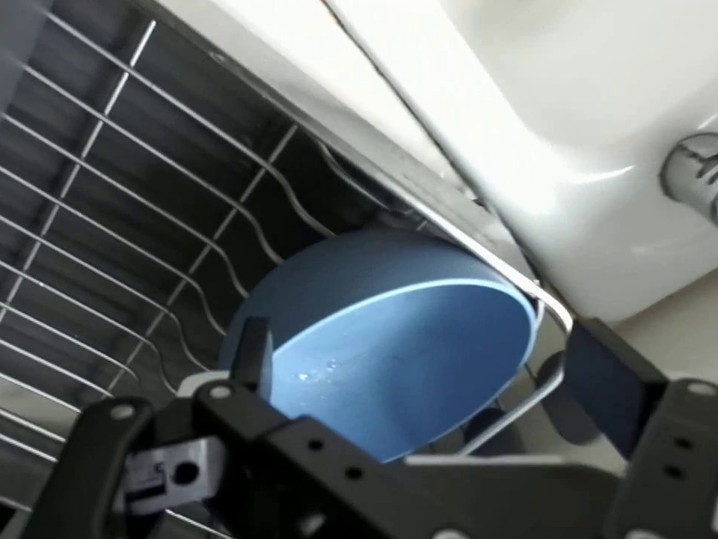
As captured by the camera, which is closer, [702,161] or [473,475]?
[473,475]

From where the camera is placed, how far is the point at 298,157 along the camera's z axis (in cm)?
30.9

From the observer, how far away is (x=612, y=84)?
342mm

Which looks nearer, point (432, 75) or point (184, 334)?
point (432, 75)

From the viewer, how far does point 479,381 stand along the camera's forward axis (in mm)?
329

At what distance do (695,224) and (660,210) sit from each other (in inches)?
1.01

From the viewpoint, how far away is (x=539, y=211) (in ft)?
1.23

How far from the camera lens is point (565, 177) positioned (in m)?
0.36

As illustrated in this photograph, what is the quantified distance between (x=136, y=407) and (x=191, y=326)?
27.1 cm

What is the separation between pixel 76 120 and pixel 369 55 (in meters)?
0.17

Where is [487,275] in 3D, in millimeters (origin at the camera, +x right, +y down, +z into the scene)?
(55, 3, 244)

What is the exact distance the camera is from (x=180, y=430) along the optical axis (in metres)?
0.11

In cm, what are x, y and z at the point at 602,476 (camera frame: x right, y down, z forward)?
(4.1, 3.5, 9.6)

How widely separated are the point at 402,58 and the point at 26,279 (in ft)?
0.89

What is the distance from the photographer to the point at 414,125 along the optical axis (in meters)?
0.35

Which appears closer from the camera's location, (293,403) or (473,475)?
(473,475)

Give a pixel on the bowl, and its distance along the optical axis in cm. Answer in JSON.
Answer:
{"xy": [389, 374], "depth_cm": 36.8}

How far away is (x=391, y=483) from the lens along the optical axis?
0.08 metres
